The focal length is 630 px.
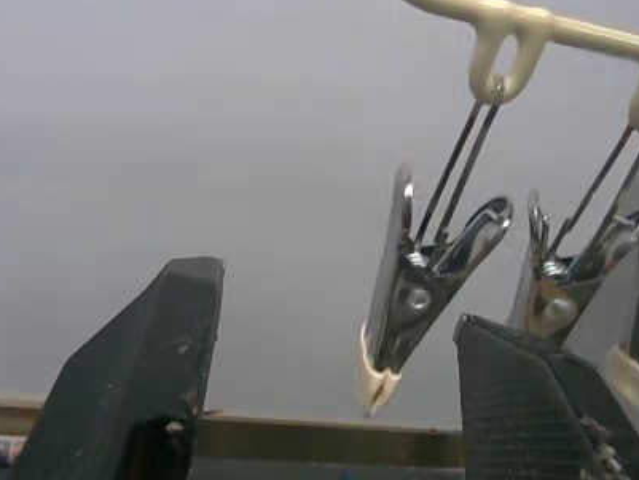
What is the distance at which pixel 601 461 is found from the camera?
0.221 ft

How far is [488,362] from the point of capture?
0.328 feet

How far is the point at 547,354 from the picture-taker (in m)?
0.09

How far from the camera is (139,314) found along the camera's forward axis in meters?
0.08

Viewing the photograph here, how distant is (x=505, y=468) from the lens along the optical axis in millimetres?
83

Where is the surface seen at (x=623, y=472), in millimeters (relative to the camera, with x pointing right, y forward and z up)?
(33, 66, -25)

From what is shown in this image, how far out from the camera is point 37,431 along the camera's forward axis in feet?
0.23

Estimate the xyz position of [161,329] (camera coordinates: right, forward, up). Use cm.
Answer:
(-1.9, 7.3, -1.1)

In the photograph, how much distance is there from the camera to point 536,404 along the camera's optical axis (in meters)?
0.08

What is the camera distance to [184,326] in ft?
0.24

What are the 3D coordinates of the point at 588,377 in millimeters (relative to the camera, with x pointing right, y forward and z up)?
(35, 81, -18)

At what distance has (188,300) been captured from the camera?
0.08m
